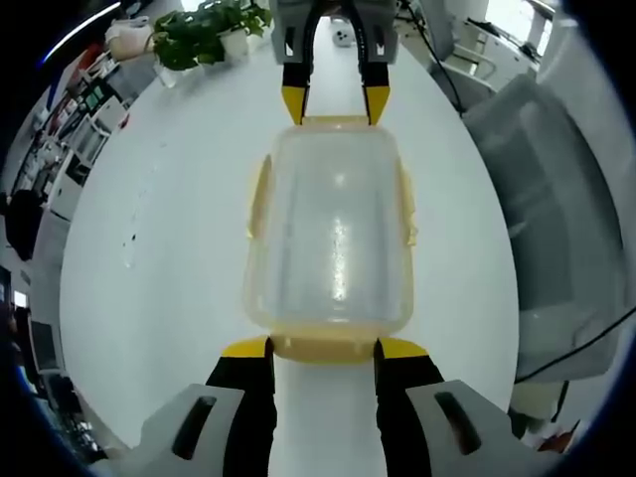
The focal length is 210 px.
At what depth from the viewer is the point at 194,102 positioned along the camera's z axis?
14.78 inches

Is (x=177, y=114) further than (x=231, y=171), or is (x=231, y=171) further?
(x=177, y=114)

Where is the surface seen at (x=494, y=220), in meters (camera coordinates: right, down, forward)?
(0.236, -0.027, 0.220)

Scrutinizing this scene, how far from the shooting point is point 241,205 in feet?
0.835

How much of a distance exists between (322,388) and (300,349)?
0.110 meters

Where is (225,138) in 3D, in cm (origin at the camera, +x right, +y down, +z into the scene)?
(-16.8, -17.3, 30.4)

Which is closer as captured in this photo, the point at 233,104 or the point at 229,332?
the point at 229,332

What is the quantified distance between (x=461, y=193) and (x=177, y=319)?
1.350 feet

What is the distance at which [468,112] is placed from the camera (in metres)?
0.278

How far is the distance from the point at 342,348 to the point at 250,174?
0.247 metres

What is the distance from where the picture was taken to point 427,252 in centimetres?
21.6

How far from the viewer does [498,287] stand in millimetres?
192

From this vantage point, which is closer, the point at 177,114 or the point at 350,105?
the point at 350,105

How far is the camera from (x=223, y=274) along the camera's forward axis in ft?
0.744

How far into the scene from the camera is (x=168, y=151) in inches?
12.59

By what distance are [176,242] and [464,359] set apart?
398 millimetres

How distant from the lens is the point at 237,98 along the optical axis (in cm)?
34.8

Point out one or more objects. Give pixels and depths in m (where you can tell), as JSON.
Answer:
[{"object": "container", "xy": [330, 234]}, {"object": "round white table", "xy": [159, 248], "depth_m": 0.247}, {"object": "yellow end latch", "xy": [336, 121]}]
